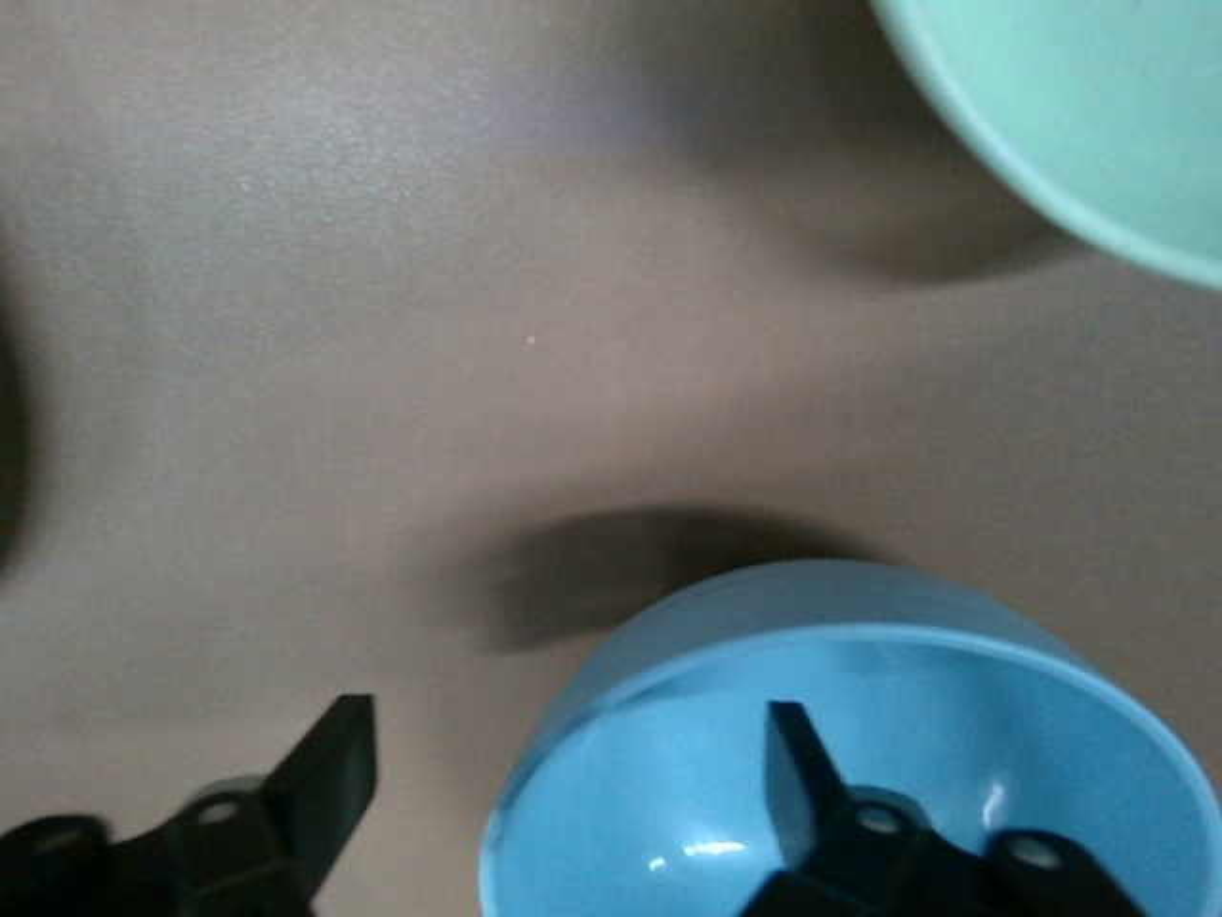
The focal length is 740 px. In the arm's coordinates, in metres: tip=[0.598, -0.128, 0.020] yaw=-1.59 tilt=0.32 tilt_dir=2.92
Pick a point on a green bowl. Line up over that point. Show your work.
Green bowl: pixel (1089, 100)
Spot straight below the gripper: (570, 746)
Offset right in the image ≈ 0.083 m
Offset up in the image ≈ 0.128 m
Image right, in the arm's axes = (cos(yaw), sin(yaw)) = (cos(-1.59), sin(-1.59)) = (-0.019, -1.000)
Image up, in the arm's axes = (-sin(yaw), cos(yaw)) = (1.000, -0.019)
Move = offset right · image right + offset up · image up = 0.083 · (-0.019, -1.000) + 0.128 · (1.000, -0.019) = (0.126, -0.085) m
Goal = tip + move = (0.598, -0.128) + (0.126, -0.085) = (0.724, -0.213) m
Length of the move = √(0.126² + (-0.085)²) = 0.152 m
Lined up before the move (within 0.02 m)? 0.152 ≥ 0.02, so no
